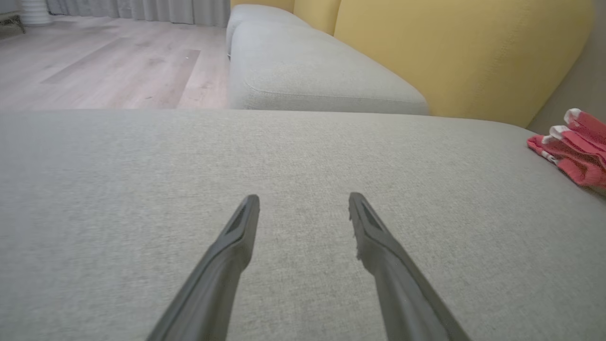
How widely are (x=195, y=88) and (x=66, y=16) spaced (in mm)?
2810

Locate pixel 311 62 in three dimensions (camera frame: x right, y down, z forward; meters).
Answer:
(0.026, -0.347, 0.672)

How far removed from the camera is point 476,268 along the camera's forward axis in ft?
0.580

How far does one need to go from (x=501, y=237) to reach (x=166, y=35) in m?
2.997

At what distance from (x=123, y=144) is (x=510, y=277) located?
0.374 metres

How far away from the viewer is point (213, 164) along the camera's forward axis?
8.92 inches

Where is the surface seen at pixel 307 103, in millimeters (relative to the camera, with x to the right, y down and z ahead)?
(11, -190, 563)

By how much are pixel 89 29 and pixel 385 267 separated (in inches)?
130.64

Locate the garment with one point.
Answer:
(575, 148)

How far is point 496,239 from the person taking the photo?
0.661 ft

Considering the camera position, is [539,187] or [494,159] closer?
[539,187]

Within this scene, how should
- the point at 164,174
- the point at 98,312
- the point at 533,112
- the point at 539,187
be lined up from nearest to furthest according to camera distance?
the point at 98,312, the point at 164,174, the point at 539,187, the point at 533,112

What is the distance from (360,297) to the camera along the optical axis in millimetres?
149

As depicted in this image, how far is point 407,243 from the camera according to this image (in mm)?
185

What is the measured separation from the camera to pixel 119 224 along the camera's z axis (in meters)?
0.163

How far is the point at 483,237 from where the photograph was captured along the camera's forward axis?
20.1 cm

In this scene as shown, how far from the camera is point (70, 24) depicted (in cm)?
219.6

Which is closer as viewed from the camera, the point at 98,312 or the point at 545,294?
the point at 98,312
